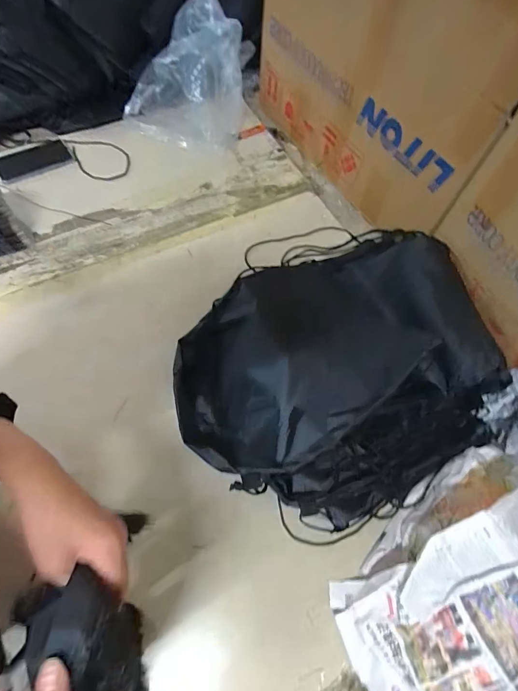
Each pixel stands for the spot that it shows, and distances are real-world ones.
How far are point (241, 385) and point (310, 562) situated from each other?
10.72 inches

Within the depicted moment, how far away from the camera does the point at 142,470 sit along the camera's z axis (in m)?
0.549

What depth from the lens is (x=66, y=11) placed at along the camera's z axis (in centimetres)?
79.5

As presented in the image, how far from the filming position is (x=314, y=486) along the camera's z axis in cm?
51.1

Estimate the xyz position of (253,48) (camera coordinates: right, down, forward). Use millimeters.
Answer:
(-12, -698, 886)

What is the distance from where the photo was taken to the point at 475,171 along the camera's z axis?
1.848ft

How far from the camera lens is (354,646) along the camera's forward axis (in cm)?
45.6

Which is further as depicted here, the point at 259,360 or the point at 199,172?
the point at 199,172

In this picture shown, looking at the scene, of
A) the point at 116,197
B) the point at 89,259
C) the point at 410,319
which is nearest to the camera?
the point at 410,319

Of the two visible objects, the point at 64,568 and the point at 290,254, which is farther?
the point at 290,254

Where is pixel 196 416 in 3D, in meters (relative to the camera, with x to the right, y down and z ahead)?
(-0.100, 0.116, 0.586)

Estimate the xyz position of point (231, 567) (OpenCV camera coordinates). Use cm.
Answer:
(-3.9, 31.3, 50.4)

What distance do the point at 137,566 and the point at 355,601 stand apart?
29.7 cm

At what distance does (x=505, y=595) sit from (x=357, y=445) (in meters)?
0.233

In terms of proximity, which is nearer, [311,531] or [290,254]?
[311,531]

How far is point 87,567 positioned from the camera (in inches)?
11.19

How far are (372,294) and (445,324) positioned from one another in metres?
0.130

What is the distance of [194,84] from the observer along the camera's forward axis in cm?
89.1

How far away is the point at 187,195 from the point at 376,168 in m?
0.391

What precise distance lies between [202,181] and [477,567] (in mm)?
824

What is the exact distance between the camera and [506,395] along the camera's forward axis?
2.026ft

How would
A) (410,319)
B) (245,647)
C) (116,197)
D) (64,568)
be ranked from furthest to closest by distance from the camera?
(116,197) > (410,319) > (245,647) > (64,568)

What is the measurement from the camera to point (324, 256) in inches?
29.47
